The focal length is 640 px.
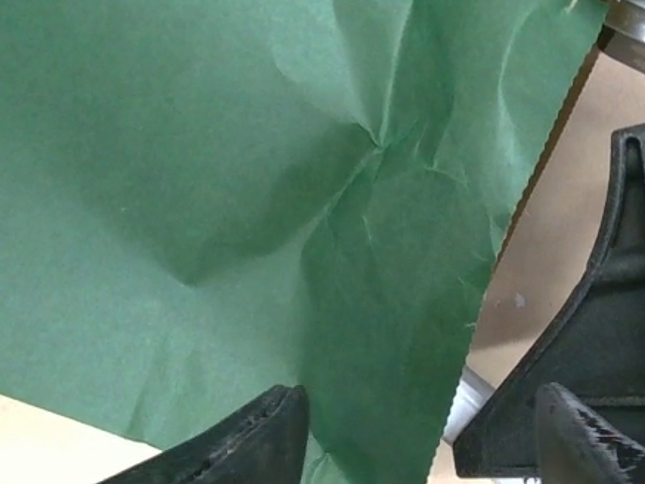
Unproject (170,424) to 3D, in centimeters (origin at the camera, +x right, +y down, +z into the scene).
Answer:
(-4.5, 5.6, 20.2)

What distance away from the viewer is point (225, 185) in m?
0.189

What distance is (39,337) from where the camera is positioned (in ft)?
0.682

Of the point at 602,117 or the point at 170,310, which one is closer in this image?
the point at 170,310

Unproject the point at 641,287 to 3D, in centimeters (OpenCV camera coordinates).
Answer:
(9.0, 1.2, 16.7)

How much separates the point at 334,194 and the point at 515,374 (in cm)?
8.0

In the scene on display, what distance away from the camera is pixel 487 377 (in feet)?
0.988

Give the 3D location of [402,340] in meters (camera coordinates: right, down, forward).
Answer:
(0.021, 0.026, 0.165)

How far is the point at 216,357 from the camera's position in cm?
20.1

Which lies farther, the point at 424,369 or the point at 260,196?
the point at 260,196

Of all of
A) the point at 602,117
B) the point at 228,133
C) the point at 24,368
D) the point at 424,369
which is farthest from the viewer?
the point at 602,117

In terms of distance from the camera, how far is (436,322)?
157mm

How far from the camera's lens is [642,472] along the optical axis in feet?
0.267

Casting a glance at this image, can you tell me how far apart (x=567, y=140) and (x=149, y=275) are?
0.213 metres

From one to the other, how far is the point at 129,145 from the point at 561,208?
206mm

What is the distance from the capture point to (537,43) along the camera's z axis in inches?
5.62

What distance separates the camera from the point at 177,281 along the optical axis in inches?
7.90

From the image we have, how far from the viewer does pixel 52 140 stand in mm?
199

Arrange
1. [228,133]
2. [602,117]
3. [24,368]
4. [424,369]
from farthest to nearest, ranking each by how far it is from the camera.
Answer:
1. [602,117]
2. [24,368]
3. [228,133]
4. [424,369]

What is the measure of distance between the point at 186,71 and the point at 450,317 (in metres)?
0.096

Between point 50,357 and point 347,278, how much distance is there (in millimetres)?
96

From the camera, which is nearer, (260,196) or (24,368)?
(260,196)

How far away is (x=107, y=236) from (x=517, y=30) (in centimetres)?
13.0
